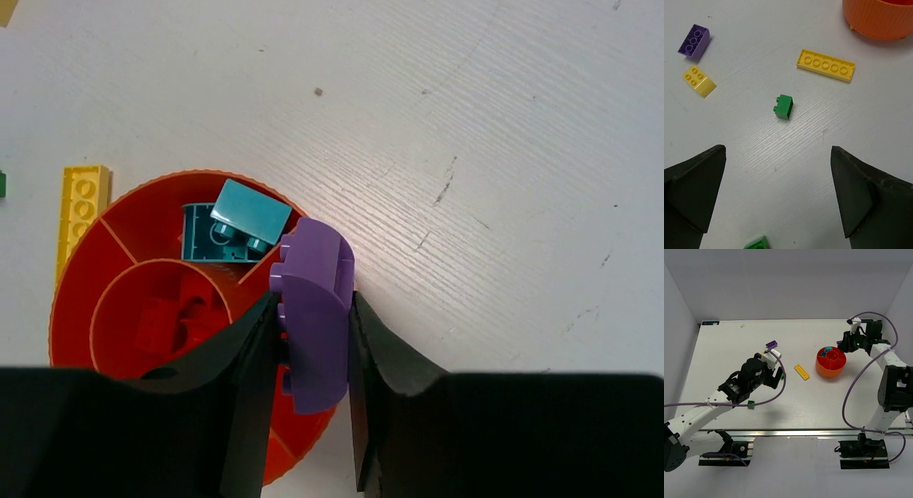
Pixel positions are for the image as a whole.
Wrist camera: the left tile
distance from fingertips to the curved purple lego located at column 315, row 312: 2.4 cm
